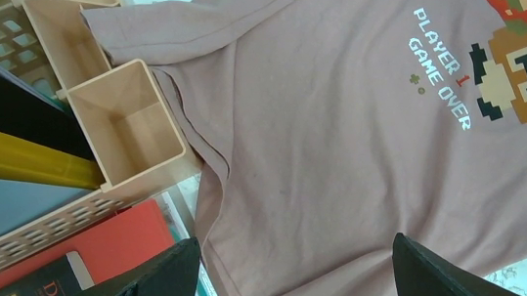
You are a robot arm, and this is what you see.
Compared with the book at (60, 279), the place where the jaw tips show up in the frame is higher.
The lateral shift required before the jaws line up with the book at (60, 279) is 20.1 centimetres to the left.
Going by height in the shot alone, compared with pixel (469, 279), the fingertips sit higher.
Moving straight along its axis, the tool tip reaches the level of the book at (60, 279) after 7.1 centimetres.
